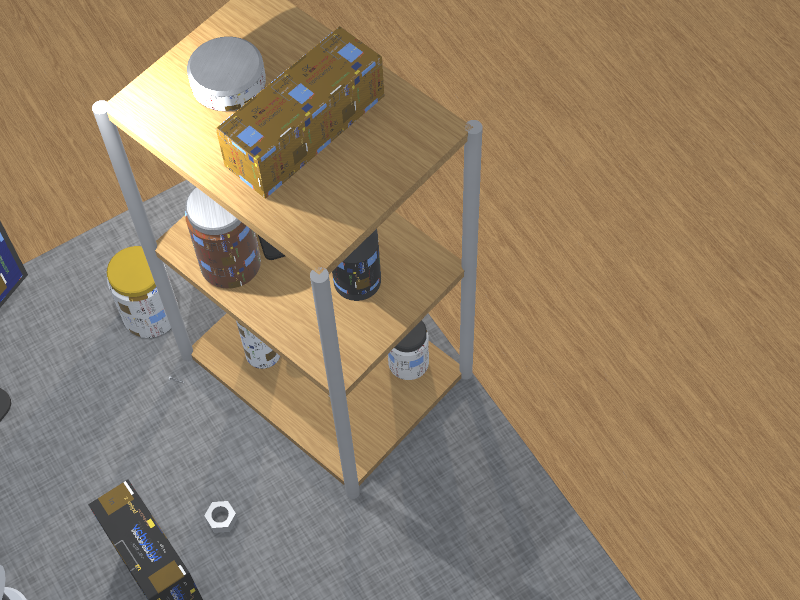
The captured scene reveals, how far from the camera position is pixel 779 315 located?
309.8 cm

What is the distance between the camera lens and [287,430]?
1.997 m

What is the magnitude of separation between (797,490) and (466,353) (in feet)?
4.008

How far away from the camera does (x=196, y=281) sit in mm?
1780

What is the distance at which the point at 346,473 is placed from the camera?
1878 mm

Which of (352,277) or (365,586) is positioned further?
(365,586)

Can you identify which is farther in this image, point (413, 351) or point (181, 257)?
point (413, 351)

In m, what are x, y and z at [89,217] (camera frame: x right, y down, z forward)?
(-0.740, -0.197, 3.279)

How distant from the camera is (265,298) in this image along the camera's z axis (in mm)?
1764

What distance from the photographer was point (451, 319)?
10.222ft

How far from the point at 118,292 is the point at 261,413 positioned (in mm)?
271

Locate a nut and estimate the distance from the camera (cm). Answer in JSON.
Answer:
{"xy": [215, 510], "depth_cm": 194.4}

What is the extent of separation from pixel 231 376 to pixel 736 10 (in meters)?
2.054

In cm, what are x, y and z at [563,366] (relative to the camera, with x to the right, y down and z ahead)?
(36.2, 14.7, 305.0)

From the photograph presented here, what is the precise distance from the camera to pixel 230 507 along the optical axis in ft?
6.353

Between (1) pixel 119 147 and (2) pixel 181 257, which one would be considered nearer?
(1) pixel 119 147

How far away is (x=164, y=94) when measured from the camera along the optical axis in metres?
1.556

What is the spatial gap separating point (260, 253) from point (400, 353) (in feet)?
0.917
